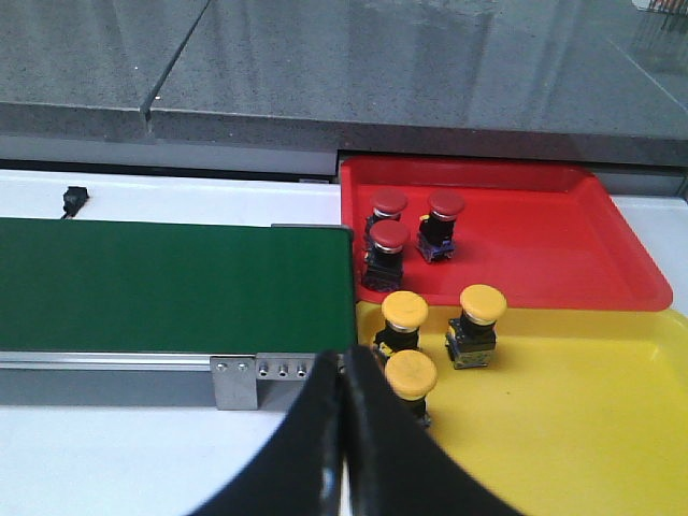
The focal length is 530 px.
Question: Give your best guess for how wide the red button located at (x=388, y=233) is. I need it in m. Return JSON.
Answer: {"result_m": 0.036}

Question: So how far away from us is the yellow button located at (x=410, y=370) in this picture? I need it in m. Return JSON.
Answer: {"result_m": 0.383}

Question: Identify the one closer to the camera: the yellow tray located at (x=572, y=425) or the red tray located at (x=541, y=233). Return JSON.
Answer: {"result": "yellow tray"}

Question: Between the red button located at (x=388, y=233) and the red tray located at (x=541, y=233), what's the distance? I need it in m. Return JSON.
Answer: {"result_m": 0.231}

